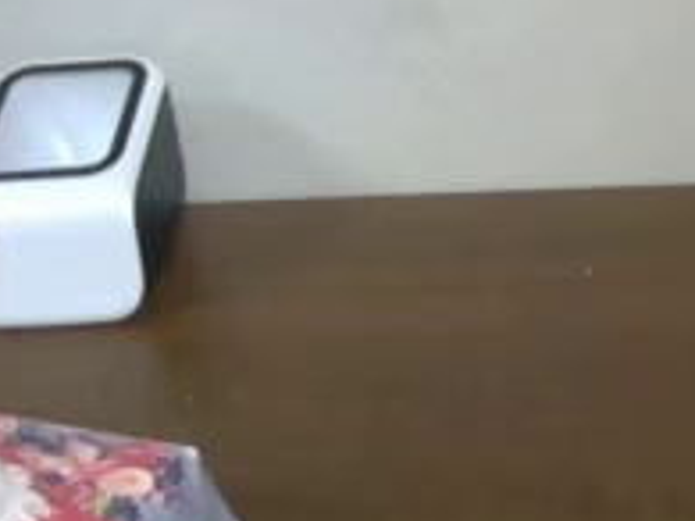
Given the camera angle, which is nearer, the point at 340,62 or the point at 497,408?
the point at 497,408

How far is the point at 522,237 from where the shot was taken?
57.4 centimetres

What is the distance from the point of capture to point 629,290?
51.0cm

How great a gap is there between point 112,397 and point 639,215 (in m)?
0.274

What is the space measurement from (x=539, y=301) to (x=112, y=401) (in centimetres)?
18.6

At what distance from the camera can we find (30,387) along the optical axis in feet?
1.648

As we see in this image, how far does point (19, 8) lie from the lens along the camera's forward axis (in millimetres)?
638

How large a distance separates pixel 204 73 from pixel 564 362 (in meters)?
0.275

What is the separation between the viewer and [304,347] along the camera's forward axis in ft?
1.652

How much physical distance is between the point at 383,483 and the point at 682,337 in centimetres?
14.8

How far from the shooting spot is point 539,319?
50.0 centimetres

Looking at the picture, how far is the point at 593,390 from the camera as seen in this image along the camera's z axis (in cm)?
44.1

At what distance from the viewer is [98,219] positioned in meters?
0.523

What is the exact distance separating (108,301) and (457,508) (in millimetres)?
217

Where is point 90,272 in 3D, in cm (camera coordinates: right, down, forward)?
(-11.0, 0.6, 53.4)

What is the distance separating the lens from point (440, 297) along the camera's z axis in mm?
529

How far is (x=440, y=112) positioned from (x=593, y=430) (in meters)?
0.251

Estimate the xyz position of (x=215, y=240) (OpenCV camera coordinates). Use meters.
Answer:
(-0.065, -0.009, 0.619)

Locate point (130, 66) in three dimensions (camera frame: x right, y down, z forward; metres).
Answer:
(-0.103, -0.094, 0.592)
